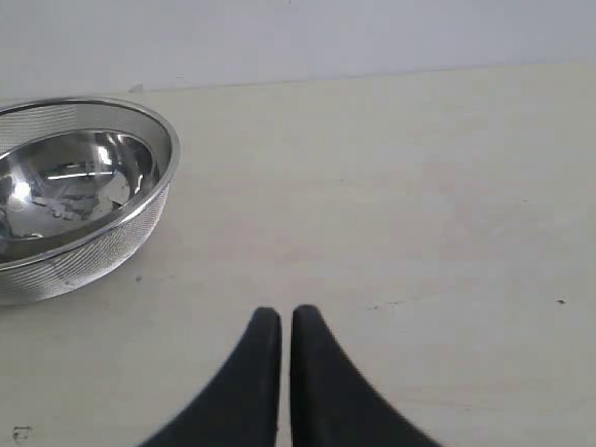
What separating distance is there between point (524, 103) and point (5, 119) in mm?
517

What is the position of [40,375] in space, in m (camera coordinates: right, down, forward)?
(-0.157, 0.093, 0.312)

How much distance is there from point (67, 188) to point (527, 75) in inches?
20.48

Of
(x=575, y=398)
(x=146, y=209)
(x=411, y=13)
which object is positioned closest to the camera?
(x=575, y=398)

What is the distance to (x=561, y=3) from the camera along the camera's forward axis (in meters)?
0.568

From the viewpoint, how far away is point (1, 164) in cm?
41.8

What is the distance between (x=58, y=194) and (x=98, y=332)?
0.152 metres

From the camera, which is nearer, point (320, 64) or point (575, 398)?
point (575, 398)

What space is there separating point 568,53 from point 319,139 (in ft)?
1.102

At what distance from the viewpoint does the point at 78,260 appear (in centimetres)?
34.0

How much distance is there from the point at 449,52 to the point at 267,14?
22.2 cm

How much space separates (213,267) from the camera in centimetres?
37.7

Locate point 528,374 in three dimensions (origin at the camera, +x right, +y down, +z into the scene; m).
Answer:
(0.125, 0.082, 0.283)

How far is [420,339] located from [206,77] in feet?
1.470

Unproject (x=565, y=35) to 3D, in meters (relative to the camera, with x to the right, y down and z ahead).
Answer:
(0.312, -0.220, 0.596)

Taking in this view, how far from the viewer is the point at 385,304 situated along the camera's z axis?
13.11 inches

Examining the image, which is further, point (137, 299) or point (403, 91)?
point (403, 91)

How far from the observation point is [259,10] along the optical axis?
0.567 m

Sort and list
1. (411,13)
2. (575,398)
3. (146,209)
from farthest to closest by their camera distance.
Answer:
1. (411,13)
2. (146,209)
3. (575,398)

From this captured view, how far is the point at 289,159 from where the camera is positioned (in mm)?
495

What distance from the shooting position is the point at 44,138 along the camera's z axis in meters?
0.436

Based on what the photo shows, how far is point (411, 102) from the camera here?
0.574 m

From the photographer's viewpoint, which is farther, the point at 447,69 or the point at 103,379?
the point at 447,69
